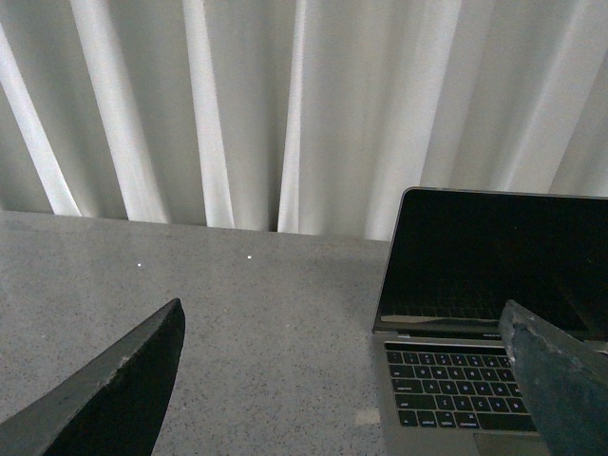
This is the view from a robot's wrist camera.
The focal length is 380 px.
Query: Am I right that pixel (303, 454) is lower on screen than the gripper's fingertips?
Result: yes
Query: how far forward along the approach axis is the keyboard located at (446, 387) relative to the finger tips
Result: 19.4 centimeters
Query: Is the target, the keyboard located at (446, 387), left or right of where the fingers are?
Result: right
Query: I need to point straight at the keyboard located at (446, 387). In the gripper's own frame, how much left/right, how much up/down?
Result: 14.8 centimeters right, 28.0 centimeters down
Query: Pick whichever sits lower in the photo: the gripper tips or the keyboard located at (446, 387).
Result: the keyboard located at (446, 387)
